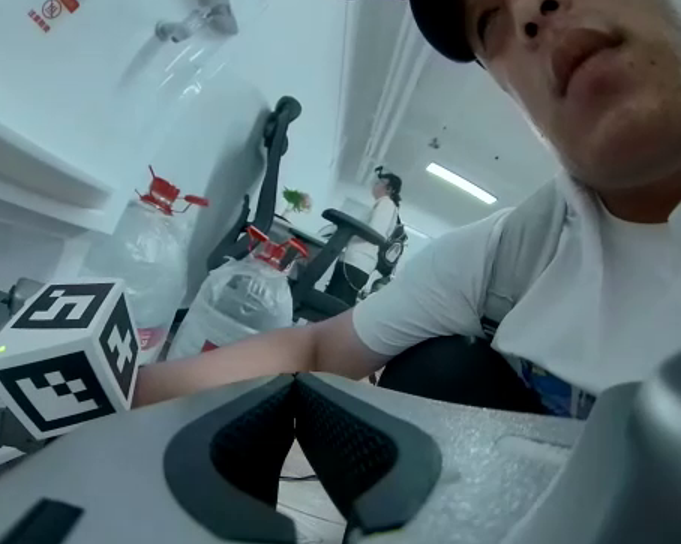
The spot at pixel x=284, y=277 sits 0.587 meters from the camera.
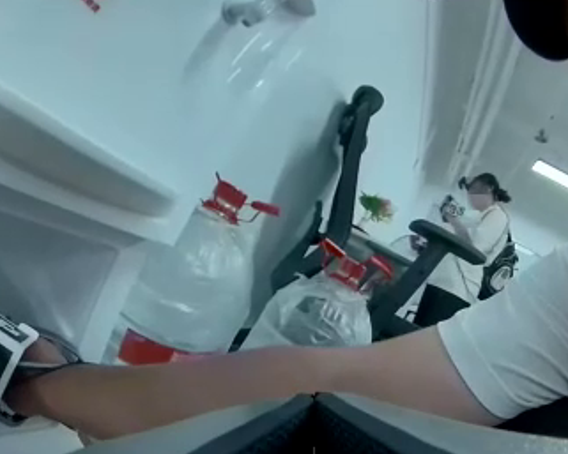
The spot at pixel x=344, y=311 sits 0.498 meters from the camera.
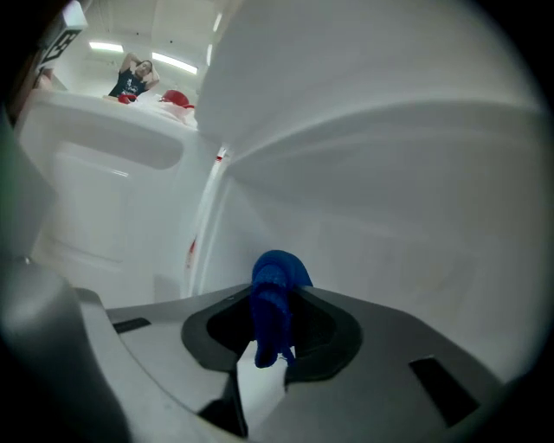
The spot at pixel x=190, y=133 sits 0.102 meters from the camera.
